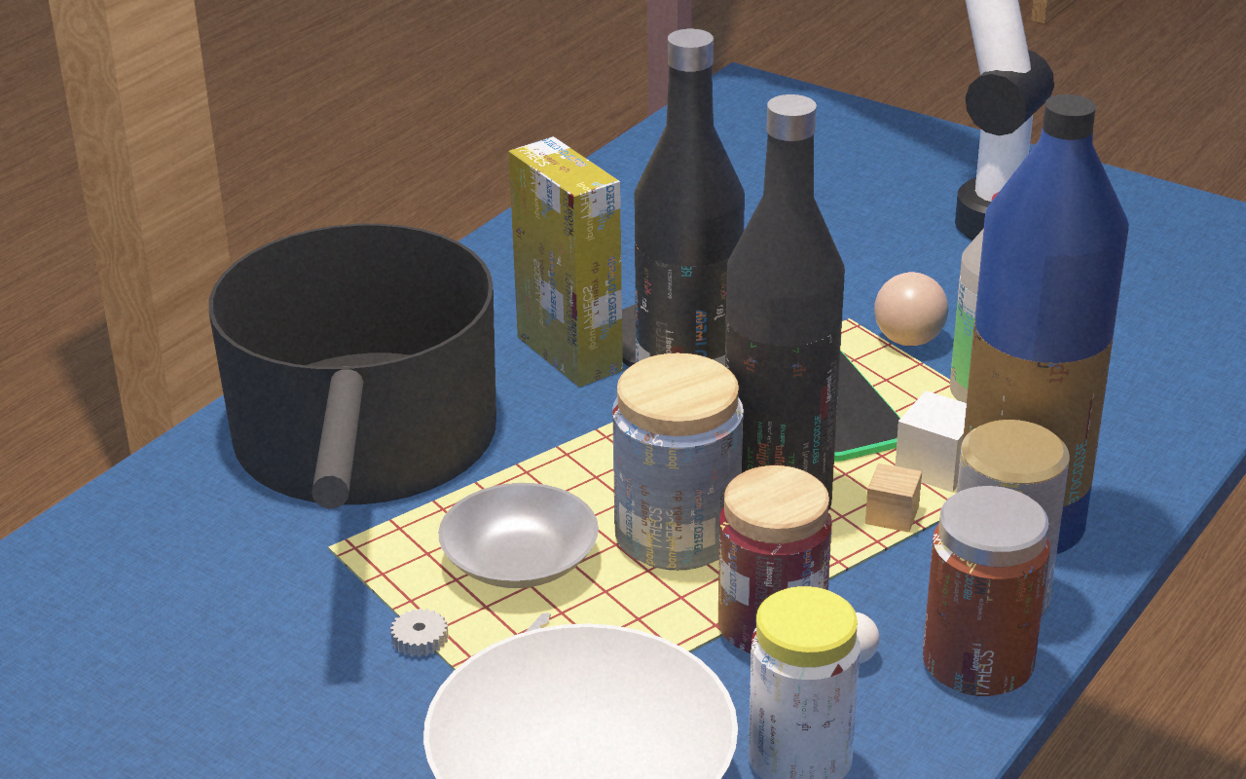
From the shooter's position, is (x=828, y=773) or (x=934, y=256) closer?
(x=828, y=773)

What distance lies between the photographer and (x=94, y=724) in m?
1.23

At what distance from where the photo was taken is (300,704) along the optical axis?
124.4 centimetres

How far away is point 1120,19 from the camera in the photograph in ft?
14.27

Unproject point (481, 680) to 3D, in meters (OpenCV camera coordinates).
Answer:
(-0.084, 0.173, 1.204)

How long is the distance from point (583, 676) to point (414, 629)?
0.420ft

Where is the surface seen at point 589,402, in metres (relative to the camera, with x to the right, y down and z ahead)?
(-0.025, 0.010, 1.516)

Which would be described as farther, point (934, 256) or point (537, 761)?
point (934, 256)

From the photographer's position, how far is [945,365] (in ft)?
5.09

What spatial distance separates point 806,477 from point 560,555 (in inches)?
7.68

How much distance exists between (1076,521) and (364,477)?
19.06 inches

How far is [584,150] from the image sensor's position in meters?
3.87

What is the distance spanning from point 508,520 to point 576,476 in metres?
0.08

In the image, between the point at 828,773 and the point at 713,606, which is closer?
the point at 828,773

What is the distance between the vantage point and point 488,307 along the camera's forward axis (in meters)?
1.41

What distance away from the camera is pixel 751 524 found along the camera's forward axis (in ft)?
3.98

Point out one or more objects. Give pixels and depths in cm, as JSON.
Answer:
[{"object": "pot", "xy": [355, 322], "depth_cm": 155.4}, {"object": "box", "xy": [567, 260], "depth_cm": 148.1}]

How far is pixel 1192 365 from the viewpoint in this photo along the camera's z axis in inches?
60.94
